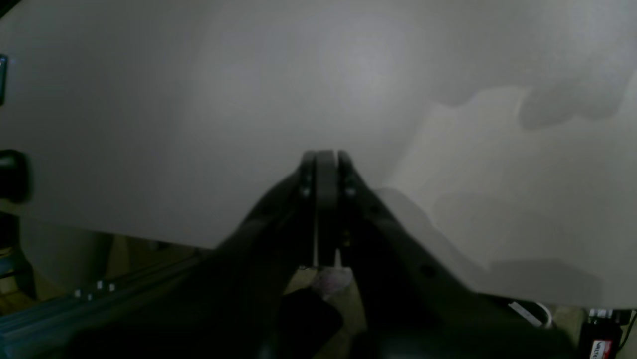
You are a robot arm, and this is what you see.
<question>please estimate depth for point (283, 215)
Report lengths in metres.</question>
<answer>0.082 m</answer>
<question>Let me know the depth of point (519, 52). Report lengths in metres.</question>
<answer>0.121 m</answer>
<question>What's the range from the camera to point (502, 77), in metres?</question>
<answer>0.125 m</answer>
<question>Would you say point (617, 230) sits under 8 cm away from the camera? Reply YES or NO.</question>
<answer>NO</answer>
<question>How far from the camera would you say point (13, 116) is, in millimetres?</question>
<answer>353 mm</answer>
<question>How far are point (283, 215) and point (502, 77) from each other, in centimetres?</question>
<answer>12.0 cm</answer>
